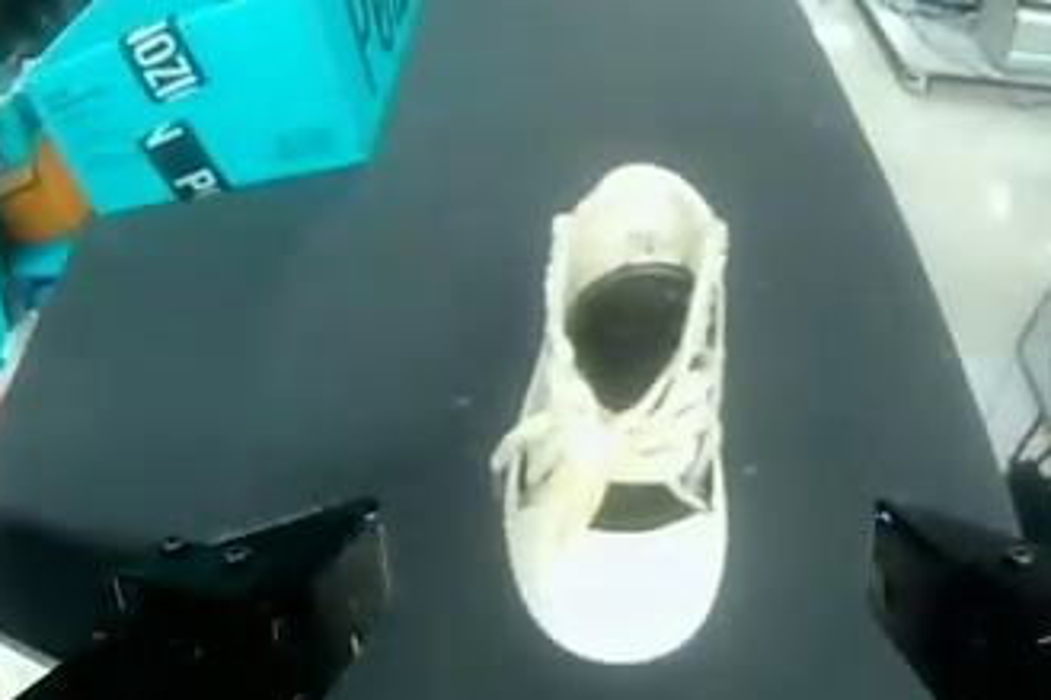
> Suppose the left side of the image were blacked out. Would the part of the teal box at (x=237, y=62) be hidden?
yes
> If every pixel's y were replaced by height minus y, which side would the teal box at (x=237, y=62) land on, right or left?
left
